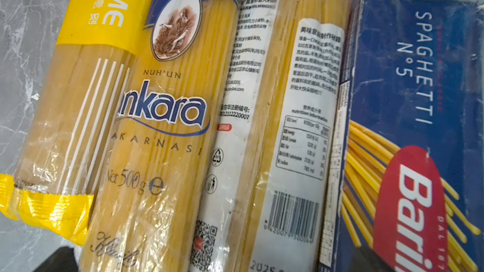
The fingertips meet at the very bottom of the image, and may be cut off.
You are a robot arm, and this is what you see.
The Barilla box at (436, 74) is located one hundred fifty-two millimetres from the end effector's fingertips.
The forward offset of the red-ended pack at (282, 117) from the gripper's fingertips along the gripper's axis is eighty-six millimetres.
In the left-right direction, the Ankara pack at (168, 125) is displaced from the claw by twenty-eight millimetres left.
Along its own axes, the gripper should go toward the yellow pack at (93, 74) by eighty-five millimetres left and eleven millimetres up.
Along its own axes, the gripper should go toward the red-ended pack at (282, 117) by forty-one millimetres right and two millimetres up.
